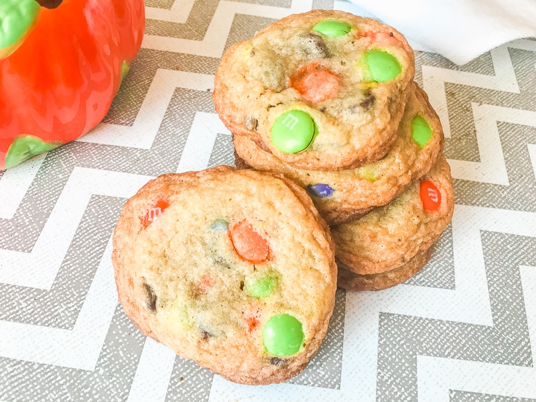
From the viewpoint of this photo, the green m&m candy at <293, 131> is 214 mm away.
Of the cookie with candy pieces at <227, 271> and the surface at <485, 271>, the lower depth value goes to the cookie with candy pieces at <227, 271>.
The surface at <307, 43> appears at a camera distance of 233 mm.
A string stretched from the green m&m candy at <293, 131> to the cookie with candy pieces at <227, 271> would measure 48 mm.
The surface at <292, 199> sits 220 mm from the camera.
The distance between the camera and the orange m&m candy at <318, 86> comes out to 221 mm.
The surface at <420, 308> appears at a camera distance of 253 mm.
